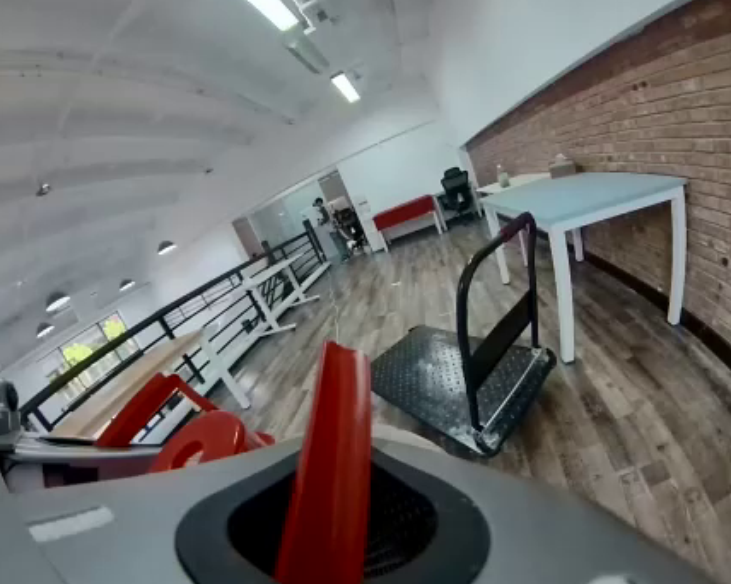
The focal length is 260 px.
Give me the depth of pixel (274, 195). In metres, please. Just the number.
5.76
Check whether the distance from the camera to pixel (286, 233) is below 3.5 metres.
no
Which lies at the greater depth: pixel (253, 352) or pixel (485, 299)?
pixel (253, 352)
